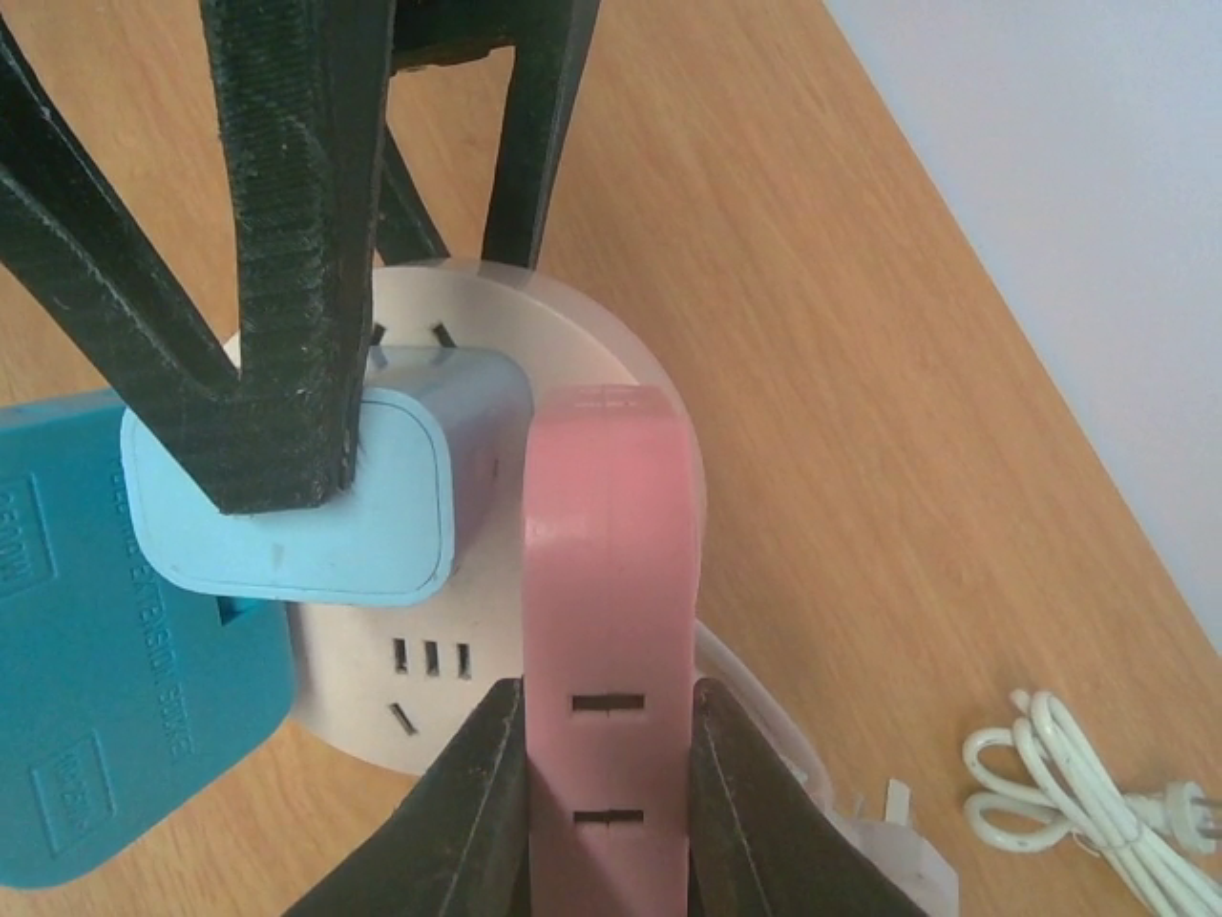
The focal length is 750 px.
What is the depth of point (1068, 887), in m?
0.349
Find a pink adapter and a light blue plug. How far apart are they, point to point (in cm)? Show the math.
Pink adapter: at (608, 488), depth: about 7.1 cm
Light blue plug: at (443, 411), depth: about 9.0 cm
Difference in the image plane: about 2.1 cm
Depth difference = 9.0 - 7.1 = 1.9 cm
Distance = sqrt(difference in the image plane^2 + depth difference^2) = sqrt(2.1^2 + 1.9^2) = 2.8 cm
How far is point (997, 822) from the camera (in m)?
0.342
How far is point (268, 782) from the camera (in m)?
0.232
